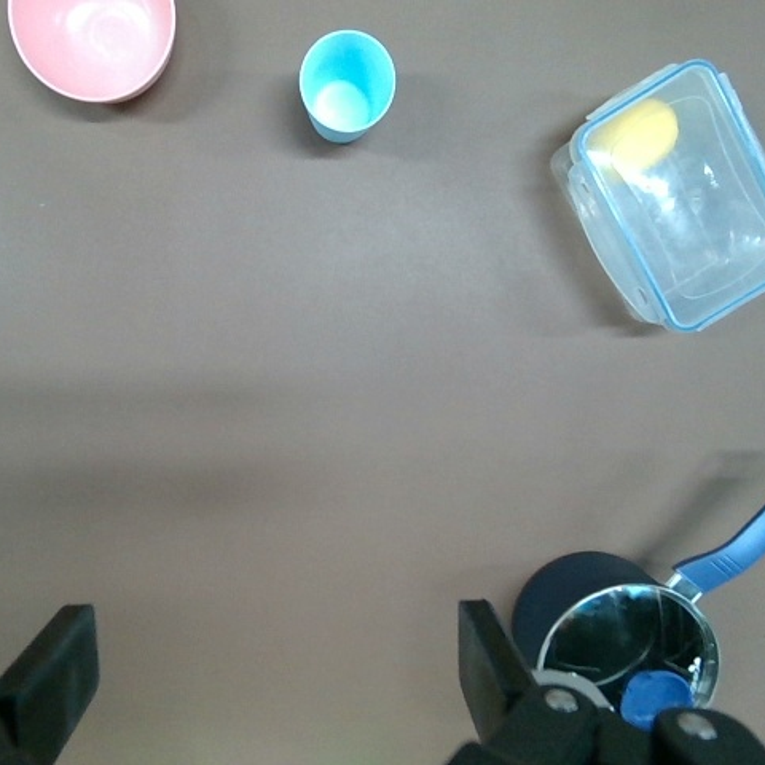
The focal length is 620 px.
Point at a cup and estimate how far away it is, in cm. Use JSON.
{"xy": [346, 72], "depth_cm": 54.6}
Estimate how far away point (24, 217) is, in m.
0.568
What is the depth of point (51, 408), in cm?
59.6
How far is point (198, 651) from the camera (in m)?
0.641
